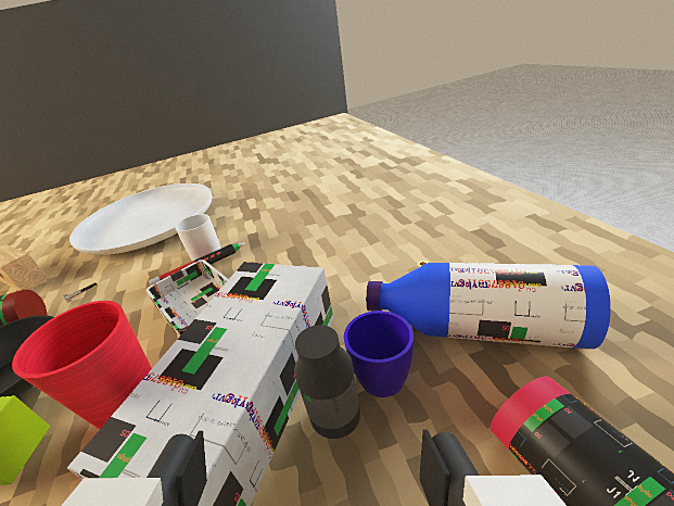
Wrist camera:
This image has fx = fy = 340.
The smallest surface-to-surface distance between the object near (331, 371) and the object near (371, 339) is 0.4 cm.
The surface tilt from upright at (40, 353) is 6 deg.
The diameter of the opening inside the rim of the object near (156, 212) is 25.9 cm.
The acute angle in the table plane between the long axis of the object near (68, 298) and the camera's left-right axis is 46 deg.
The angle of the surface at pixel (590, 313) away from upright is 34 deg.
